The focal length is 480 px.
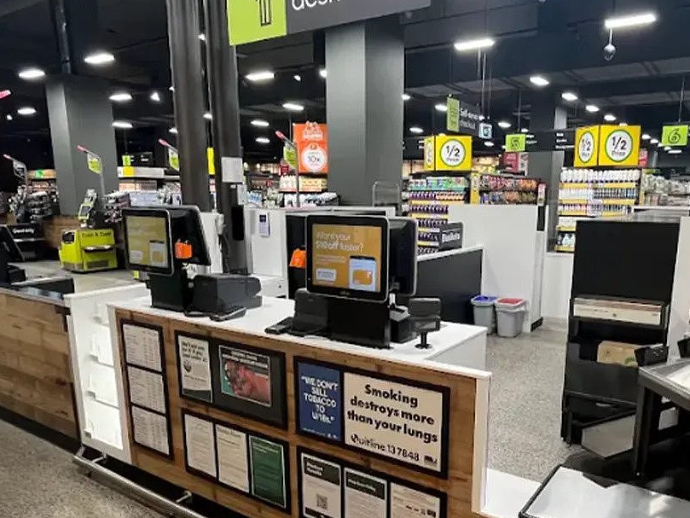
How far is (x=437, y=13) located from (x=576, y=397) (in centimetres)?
763

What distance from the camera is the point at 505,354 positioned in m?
4.80

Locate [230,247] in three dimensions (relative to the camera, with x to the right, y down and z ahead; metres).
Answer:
(-0.80, -0.08, 3.53)

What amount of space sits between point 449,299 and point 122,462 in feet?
11.1

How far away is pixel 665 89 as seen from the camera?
482 inches

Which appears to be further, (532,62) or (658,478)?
(532,62)

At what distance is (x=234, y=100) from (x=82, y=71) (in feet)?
28.7

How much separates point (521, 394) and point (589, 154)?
6794 millimetres

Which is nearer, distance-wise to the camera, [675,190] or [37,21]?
[37,21]

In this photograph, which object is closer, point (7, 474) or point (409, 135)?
point (7, 474)

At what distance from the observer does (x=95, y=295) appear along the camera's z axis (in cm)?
285

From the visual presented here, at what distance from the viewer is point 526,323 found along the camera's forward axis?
555cm

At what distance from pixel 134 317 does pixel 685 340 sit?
2.52 meters

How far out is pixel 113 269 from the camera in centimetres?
994

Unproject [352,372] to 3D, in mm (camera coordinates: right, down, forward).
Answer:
(37, 423, 1800)

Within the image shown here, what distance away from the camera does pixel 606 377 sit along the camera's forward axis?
116 inches

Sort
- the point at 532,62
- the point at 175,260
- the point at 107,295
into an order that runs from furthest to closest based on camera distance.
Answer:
the point at 532,62
the point at 107,295
the point at 175,260

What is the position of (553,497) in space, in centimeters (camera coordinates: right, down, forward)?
(71, 80, 157)

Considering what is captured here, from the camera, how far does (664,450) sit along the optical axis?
2.01m

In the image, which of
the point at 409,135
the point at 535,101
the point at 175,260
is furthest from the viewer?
the point at 409,135

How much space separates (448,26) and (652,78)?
254 inches

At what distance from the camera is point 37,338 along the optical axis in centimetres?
316

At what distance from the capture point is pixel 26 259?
11.2m
